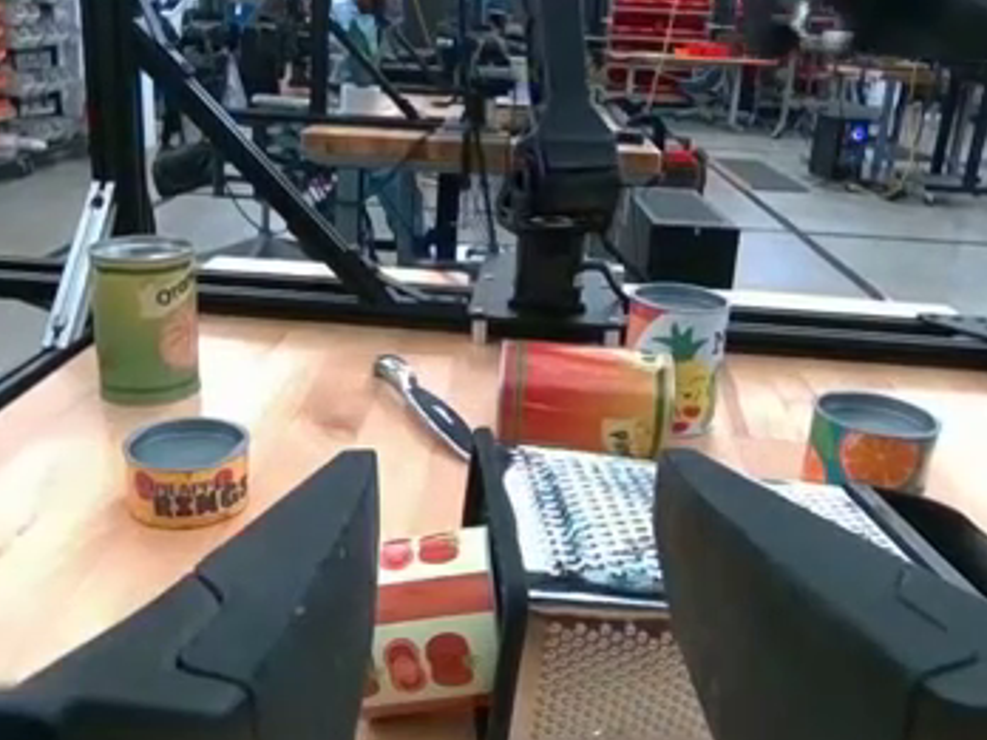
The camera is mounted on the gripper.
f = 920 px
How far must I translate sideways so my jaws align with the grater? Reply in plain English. 3.8 cm to the right to line up with the grater.
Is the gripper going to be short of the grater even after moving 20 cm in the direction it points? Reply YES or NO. NO.
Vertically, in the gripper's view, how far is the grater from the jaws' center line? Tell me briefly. A correction of 16.3 cm down.
